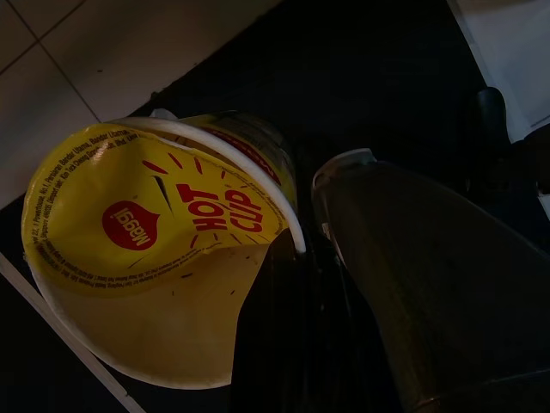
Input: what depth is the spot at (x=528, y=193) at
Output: about 24.2 in
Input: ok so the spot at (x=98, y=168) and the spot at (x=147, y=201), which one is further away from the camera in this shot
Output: the spot at (x=147, y=201)
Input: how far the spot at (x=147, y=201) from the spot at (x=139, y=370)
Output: about 2.4 in
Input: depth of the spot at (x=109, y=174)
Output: about 4.6 in
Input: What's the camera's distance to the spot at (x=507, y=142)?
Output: about 22.8 in
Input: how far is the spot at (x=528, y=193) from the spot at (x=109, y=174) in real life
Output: about 27.7 in
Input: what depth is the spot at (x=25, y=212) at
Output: about 3.9 in
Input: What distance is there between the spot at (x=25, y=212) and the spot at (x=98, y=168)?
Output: about 0.9 in
